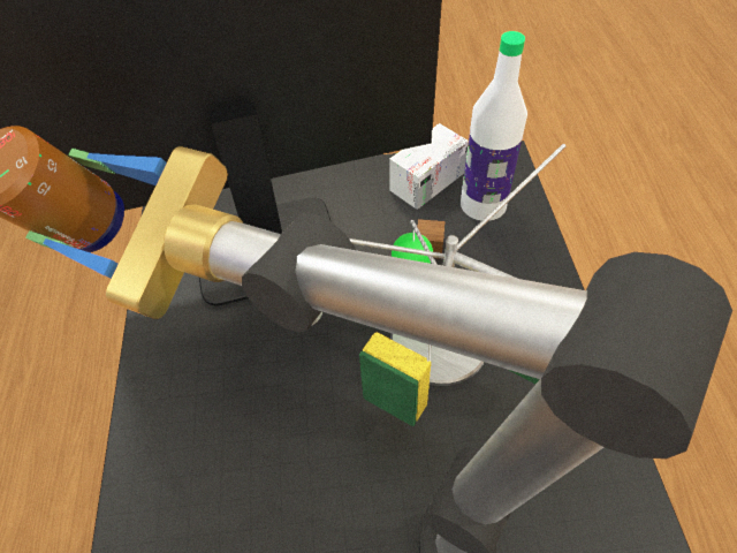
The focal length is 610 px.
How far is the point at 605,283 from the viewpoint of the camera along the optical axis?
278 mm

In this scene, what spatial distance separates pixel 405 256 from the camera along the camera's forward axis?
80.6 cm

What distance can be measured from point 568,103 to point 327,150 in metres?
2.039

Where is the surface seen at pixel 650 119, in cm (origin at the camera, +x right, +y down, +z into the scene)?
(115.8, -64.7, 249.0)

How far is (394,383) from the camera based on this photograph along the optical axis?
655 millimetres

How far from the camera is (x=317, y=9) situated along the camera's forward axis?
26.26 inches

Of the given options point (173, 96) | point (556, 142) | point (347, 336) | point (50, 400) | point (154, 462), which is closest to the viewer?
point (173, 96)

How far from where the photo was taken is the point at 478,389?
803 millimetres

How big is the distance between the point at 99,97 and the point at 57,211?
0.197 metres

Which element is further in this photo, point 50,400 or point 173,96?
point 50,400

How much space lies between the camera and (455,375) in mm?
801

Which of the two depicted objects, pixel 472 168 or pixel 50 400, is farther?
pixel 50 400

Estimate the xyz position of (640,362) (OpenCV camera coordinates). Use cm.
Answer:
(10.8, 3.4, 23.9)

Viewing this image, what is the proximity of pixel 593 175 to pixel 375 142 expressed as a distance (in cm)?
170.2

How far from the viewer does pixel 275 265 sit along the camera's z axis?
1.438 ft

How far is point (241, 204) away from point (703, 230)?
6.152ft

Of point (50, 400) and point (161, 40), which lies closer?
point (161, 40)

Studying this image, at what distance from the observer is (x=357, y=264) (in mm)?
397

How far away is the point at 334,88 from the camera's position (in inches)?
29.62

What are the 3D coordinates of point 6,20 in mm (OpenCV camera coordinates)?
(-351, -248, 586)

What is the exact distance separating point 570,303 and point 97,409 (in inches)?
70.25

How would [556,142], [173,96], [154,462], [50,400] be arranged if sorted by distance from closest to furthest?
[173,96] < [154,462] < [50,400] < [556,142]

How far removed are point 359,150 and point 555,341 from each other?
60.7 cm
